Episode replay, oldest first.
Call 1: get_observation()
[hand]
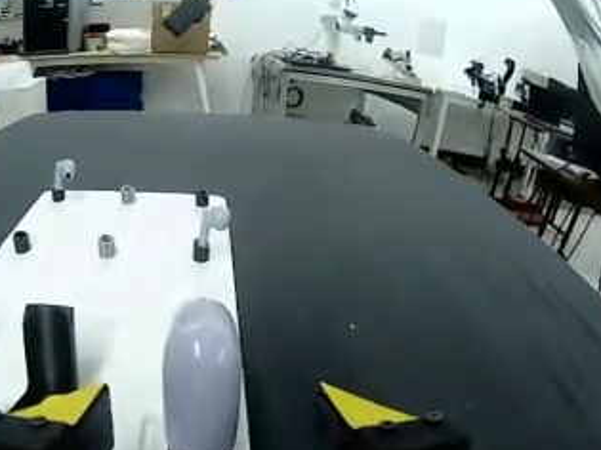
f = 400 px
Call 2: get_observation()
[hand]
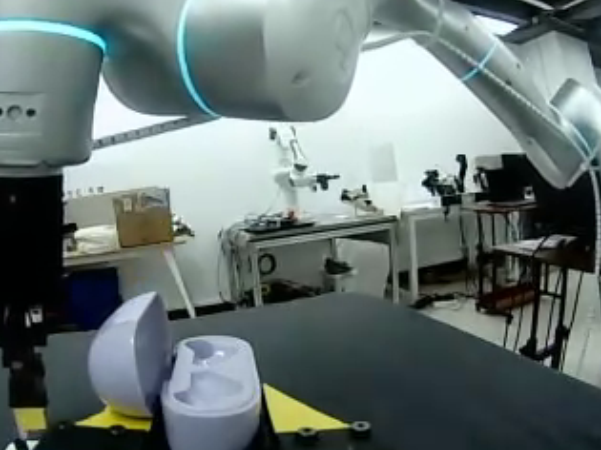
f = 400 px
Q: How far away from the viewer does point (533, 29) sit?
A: About 3.63 m from the camera.
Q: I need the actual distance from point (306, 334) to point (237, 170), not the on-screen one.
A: About 2.65 m, straight-line.
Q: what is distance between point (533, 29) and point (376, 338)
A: ~4.72 m
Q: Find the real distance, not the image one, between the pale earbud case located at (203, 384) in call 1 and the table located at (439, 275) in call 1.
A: Roughly 0.24 m in a straight line.
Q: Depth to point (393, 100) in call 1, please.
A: Somewhere near 2.77 m.
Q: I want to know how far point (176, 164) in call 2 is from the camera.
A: I'd say 2.95 m.
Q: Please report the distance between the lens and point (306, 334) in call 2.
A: That's 0.54 m.
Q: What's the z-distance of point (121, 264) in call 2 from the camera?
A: Close to 2.80 m.
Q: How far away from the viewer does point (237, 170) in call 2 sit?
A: Somewhere near 3.08 m.
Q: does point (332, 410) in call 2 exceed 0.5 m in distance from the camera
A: no
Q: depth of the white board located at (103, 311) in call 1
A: It's roughly 0.19 m from the lens.
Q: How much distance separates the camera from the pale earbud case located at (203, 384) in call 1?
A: That's 0.10 m.
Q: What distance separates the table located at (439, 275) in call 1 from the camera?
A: Somewhere near 0.30 m.
